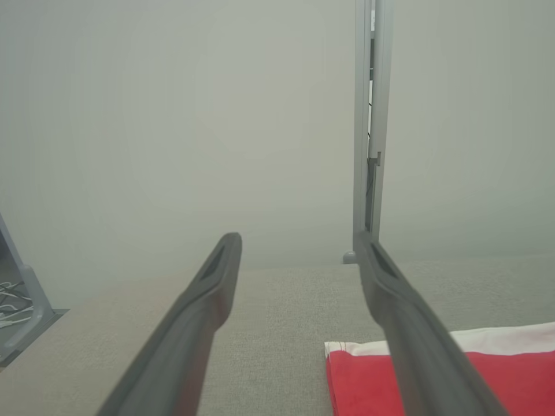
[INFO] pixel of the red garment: 539,375
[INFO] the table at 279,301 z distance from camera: 39 centimetres
